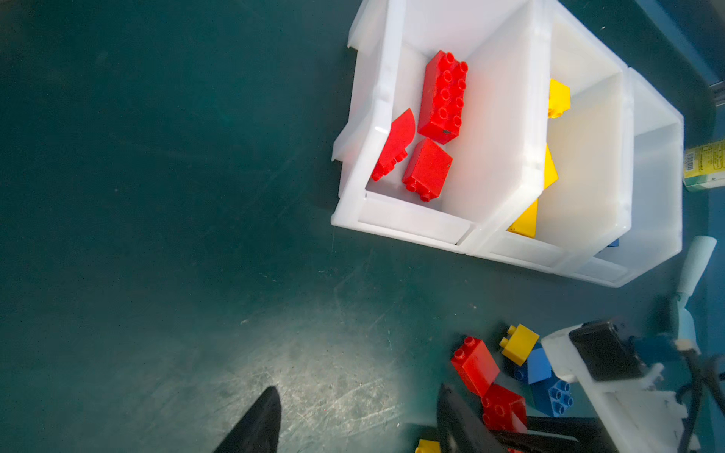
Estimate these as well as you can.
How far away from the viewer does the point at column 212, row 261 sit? 16.2 cm.
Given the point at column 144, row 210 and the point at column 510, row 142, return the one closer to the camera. The point at column 144, row 210.
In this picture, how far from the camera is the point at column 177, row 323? 15.1 cm.
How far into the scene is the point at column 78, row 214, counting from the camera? 13.8 cm.
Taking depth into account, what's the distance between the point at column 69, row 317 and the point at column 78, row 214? 5.2 cm.
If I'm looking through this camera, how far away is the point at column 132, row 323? 14.2 cm.
